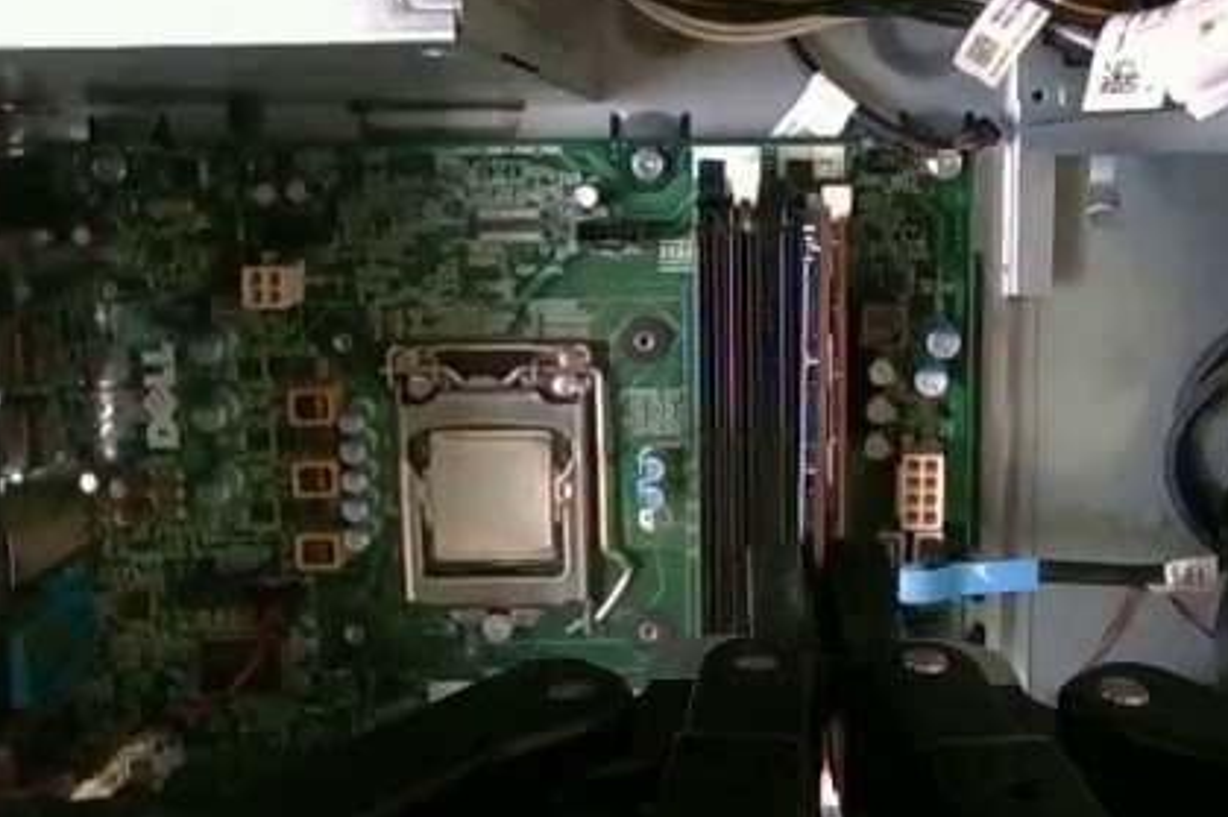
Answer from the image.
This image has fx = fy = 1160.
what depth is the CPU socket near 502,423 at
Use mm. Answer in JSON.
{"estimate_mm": 285}
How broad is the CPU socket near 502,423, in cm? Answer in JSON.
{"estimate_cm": 4.9}
